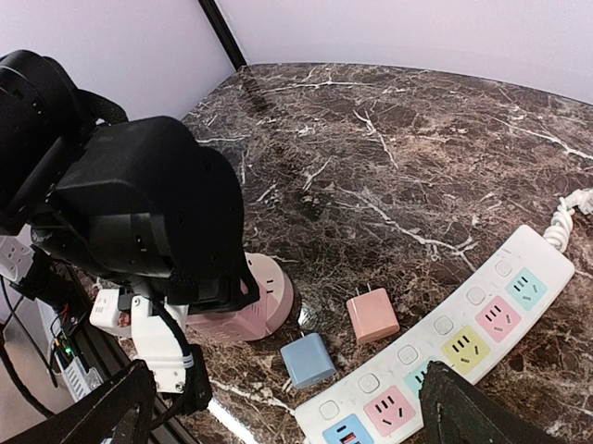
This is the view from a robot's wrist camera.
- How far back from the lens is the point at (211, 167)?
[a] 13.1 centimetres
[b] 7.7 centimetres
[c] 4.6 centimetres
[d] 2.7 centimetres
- a
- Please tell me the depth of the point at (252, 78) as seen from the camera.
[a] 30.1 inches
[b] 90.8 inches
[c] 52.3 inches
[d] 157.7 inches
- a
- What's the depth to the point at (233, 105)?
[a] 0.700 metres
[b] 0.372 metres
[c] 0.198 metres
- a
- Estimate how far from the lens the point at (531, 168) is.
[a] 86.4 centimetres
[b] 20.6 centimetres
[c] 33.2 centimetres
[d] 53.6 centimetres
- c
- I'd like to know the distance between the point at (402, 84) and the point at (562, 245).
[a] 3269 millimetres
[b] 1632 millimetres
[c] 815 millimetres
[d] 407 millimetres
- d
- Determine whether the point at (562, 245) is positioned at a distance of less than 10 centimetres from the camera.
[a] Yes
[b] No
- b
